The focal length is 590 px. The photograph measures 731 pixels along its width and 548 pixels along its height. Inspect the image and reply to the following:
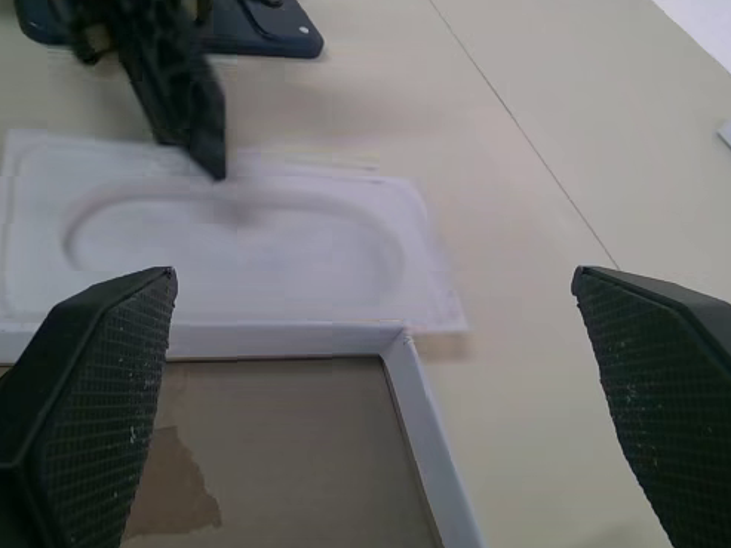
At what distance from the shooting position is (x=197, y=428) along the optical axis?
187 millimetres

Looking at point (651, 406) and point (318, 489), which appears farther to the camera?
point (318, 489)

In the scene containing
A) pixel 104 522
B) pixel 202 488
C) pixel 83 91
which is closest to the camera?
pixel 104 522

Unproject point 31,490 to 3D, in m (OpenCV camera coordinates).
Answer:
(-0.032, 0.021, 0.055)

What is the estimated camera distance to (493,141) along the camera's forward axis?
14.30 inches

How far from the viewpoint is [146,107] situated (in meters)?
0.231

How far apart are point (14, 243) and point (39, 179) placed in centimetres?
3.0

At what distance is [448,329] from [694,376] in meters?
0.178

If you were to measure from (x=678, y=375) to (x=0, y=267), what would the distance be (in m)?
0.194

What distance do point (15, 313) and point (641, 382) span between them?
0.581 feet

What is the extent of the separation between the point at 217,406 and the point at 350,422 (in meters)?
0.047

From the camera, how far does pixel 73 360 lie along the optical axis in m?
0.064

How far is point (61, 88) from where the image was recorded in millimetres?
240

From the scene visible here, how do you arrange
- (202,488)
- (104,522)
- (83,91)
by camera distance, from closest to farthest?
1. (104,522)
2. (202,488)
3. (83,91)

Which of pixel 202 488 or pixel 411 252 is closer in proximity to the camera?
pixel 202 488

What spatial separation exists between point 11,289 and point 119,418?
138mm

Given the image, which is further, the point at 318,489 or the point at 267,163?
the point at 267,163

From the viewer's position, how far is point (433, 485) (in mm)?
203

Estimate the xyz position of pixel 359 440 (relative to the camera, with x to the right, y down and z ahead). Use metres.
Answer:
(-0.002, 0.058, 0.206)

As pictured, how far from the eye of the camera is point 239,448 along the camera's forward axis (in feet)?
0.619

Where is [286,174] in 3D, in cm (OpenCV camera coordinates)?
(-3.6, -4.6, 26.7)

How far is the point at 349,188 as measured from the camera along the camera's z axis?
0.280 meters

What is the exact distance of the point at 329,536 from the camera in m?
0.184
